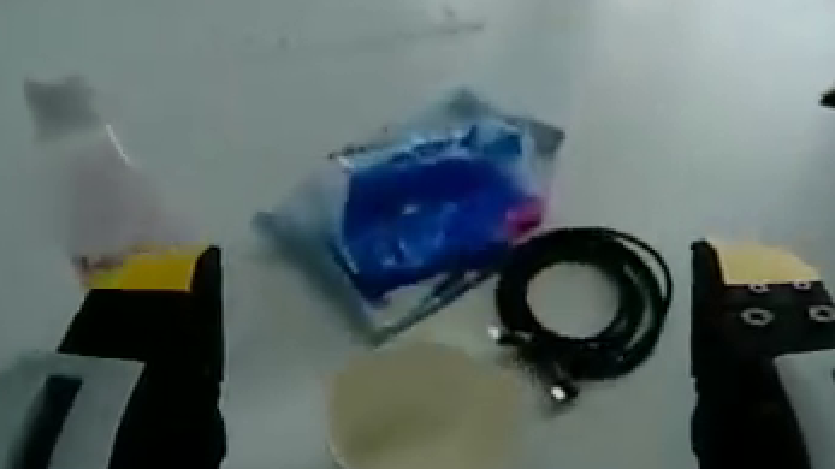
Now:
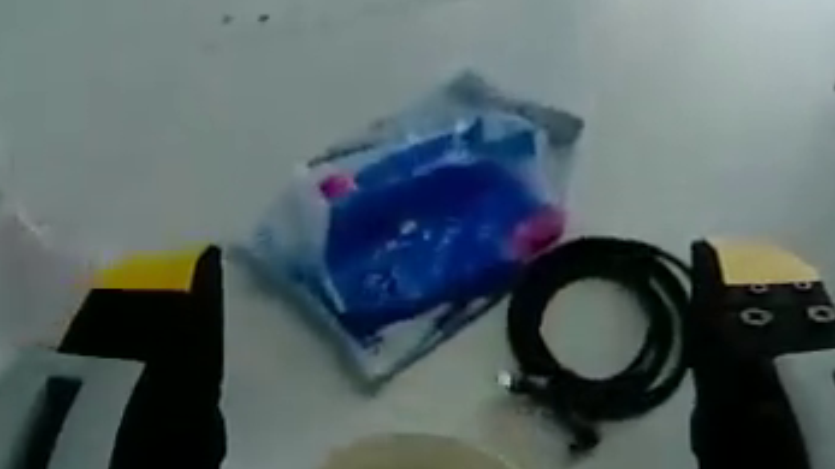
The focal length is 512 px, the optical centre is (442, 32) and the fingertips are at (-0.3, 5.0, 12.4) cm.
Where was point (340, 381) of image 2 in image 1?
[351, 334]
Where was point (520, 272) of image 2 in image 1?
[509, 253]
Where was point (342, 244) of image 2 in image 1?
[357, 216]
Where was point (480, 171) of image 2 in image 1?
[475, 168]
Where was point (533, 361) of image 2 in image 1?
[518, 322]
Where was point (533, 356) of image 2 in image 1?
[520, 319]
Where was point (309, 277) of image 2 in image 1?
[327, 244]
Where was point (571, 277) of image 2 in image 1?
[555, 260]
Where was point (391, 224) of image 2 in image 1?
[397, 205]
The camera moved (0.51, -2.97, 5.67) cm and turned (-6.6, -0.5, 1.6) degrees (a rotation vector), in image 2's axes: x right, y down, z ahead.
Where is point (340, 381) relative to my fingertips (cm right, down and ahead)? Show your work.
In image 1: (351, 334)
Lens distortion: too large to triangulate
Depth by eye ≈ 20.2 cm
Right of the camera ≈ -4.9 cm
Down from the camera ≈ 16.8 cm
From the fingertips = (right, down, depth) - fingertips = (-4.9, 16.8, 20.2) - (-0.3, 5.0, 12.4) = (-4.6, 11.8, 7.8) cm
Would the fingertips close on that exact spot? no
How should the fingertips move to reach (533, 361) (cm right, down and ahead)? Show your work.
In image 1: (518, 322)
Lens distortion: too large to triangulate
Depth by eye ≈ 20.9 cm
Right of the camera ≈ 4.4 cm
Down from the camera ≈ 16.0 cm
From the fingertips = (right, down, depth) - fingertips = (4.4, 16.0, 20.9) - (-0.3, 5.0, 12.4) = (4.7, 11.0, 8.5) cm
Would the fingertips close on that exact spot? no
